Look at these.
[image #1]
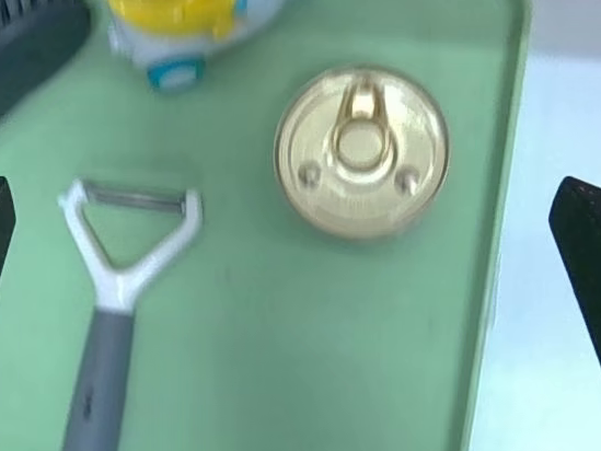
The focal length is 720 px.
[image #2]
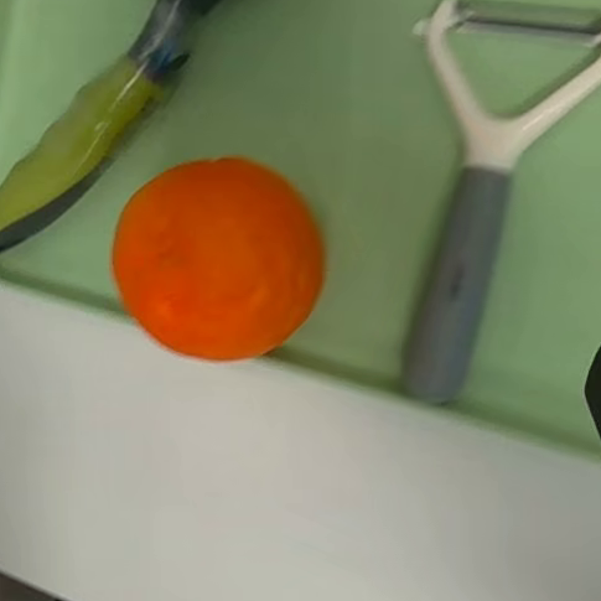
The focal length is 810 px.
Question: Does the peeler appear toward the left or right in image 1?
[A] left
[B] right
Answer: A

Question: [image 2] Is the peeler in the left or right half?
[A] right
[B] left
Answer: A

